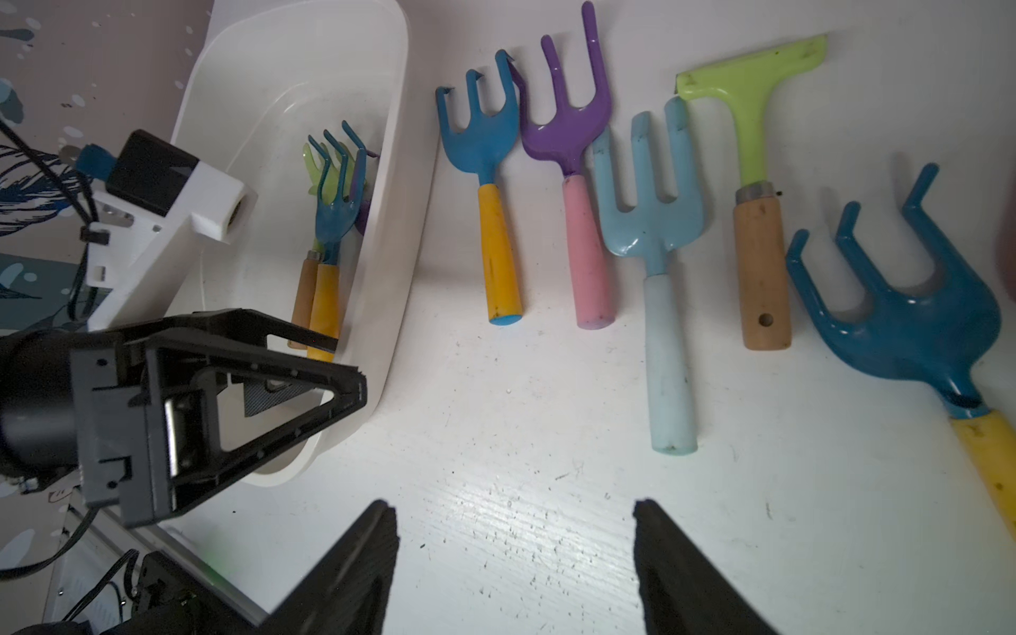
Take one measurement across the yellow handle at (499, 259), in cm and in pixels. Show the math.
Real span ≈ 10.3 cm
Opposite edges: (492, 184), (506, 324)
Span in the image = √((506 - 492)² + (324 - 184)²) = 141 px
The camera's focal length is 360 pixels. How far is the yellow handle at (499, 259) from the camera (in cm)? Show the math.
Distance = focal length · real span / span in the image = 360 · 10.3 / 141 = 26.3 cm
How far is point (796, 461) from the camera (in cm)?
20.3
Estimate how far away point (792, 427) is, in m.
0.20
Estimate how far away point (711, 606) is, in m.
0.06
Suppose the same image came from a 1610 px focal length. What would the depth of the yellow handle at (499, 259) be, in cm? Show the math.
Distance = focal length · real span / span in the image = 1610 · 10.3 / 141 = 117.6 cm
